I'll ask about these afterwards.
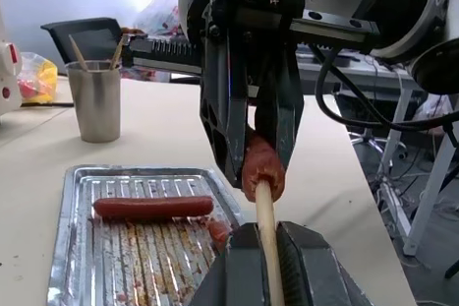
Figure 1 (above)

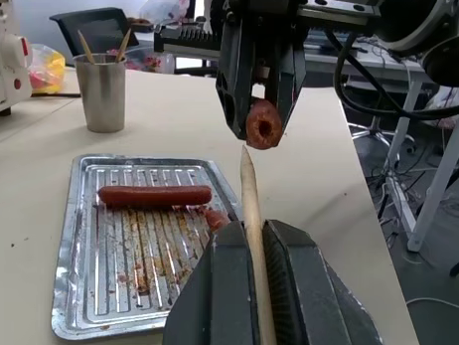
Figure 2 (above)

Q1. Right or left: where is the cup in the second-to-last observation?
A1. left

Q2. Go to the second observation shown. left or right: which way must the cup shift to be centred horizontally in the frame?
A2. right

